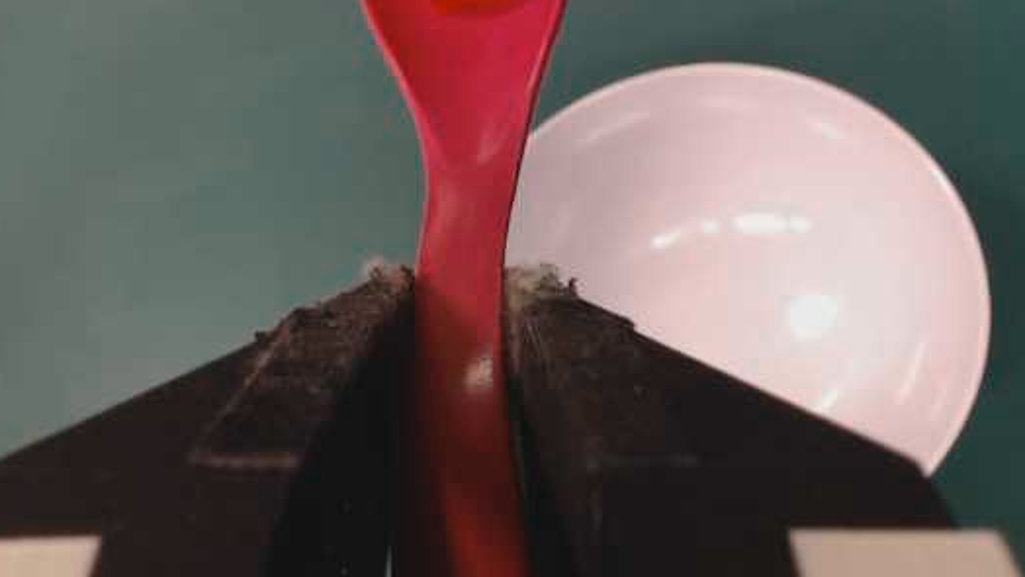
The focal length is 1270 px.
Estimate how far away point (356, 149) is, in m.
0.49
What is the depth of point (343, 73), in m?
0.51
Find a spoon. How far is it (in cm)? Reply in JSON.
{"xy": [452, 482], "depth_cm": 15.4}
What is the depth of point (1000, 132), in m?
0.43
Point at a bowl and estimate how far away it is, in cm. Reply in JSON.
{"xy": [740, 208], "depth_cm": 42.2}
